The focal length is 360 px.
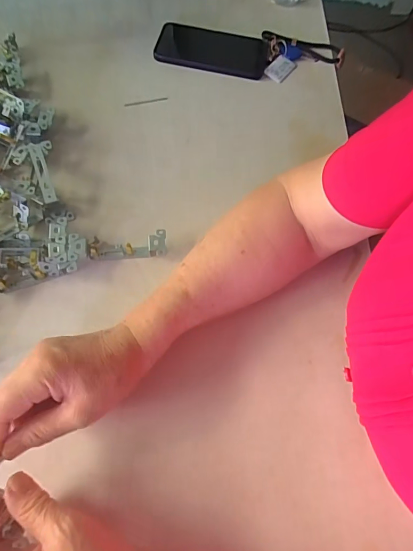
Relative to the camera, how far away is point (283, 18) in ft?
2.139

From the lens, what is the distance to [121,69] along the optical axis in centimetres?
54.3

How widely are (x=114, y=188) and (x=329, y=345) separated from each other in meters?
0.312

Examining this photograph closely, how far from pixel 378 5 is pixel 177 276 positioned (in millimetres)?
2283

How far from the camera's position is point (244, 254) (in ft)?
1.151

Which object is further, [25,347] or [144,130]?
[144,130]

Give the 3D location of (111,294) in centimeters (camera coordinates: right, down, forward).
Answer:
(-10.5, 2.1, 40.1)

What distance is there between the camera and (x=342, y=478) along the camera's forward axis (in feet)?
1.118

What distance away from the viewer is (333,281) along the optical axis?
42.2cm

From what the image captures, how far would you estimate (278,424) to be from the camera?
1.169ft

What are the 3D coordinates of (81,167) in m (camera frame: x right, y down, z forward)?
(-0.162, -0.140, 0.469)

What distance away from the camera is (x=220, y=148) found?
0.498 metres

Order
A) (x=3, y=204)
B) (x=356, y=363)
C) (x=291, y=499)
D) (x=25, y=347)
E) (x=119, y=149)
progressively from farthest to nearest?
(x=119, y=149), (x=3, y=204), (x=25, y=347), (x=291, y=499), (x=356, y=363)

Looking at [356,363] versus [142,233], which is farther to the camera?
[142,233]

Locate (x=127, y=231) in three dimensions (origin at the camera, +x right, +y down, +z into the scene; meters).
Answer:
(-0.097, -0.054, 0.443)

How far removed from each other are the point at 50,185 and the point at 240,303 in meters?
0.257

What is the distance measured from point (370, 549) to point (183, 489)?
172mm

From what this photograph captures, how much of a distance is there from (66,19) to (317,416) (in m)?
0.615

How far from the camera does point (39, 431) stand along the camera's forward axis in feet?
0.930

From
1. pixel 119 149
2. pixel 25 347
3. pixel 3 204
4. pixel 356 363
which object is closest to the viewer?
pixel 356 363

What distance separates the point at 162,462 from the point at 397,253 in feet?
0.892

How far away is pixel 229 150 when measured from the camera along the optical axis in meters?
0.496

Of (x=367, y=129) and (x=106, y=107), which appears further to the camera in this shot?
(x=106, y=107)
